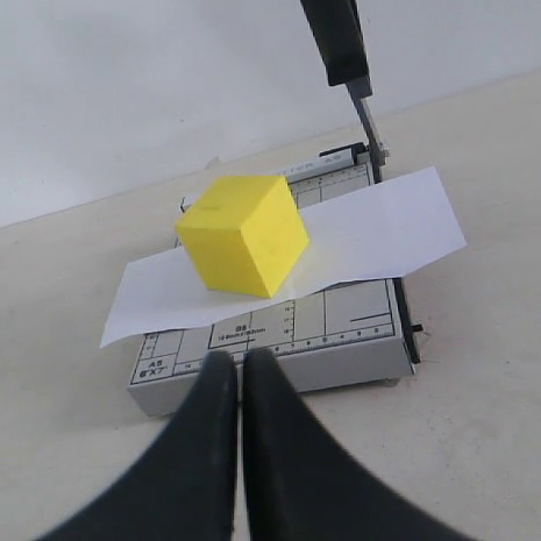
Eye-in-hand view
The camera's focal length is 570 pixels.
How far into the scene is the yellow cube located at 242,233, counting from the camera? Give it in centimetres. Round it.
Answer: About 36 cm from the camera.
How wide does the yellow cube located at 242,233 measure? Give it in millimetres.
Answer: 81 mm wide.
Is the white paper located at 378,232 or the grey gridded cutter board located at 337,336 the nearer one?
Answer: Looks like the grey gridded cutter board.
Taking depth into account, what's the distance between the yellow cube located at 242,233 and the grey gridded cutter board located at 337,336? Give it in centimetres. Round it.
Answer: Around 8 cm.
